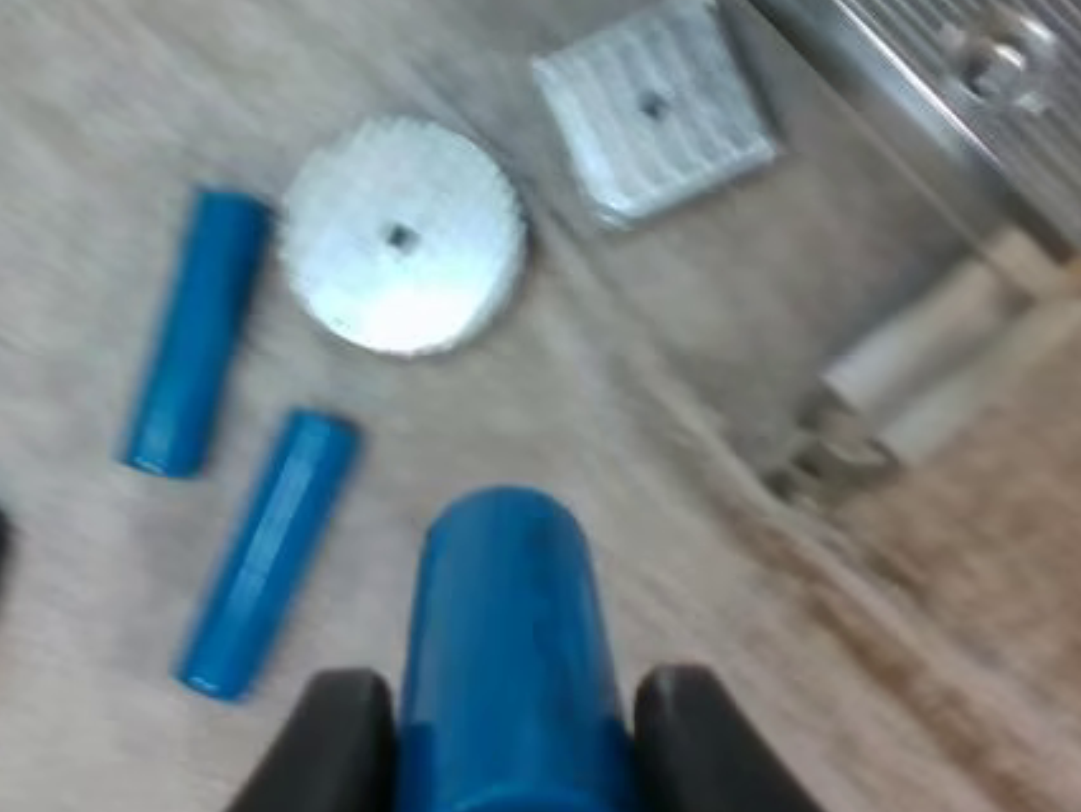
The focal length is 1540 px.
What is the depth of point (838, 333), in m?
0.329
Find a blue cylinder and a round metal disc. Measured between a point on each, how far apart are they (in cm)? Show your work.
Blue cylinder: pixel (171, 430), depth ≈ 33.1 cm
Round metal disc: pixel (402, 227), depth ≈ 31.5 cm
Difference across the image ≈ 6.5 cm
Depth difference = 33.1 − 31.5 = 1.6 cm
Distance = √(difference across the image² + depth difference²) = √(6.5² + 1.6²) = 6.7 cm
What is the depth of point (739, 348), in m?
0.331
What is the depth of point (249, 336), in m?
0.344
